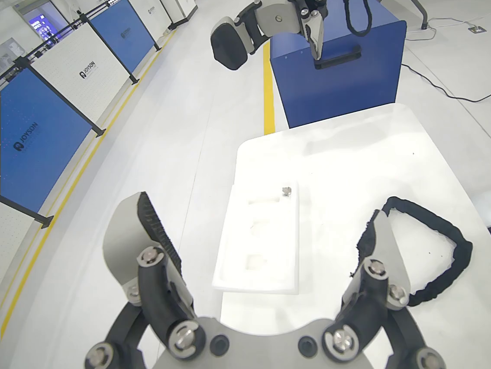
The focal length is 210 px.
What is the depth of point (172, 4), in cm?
458.0
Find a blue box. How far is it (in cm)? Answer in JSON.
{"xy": [312, 95], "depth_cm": 73.4}
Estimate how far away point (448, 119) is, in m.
1.28
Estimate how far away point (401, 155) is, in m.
0.56
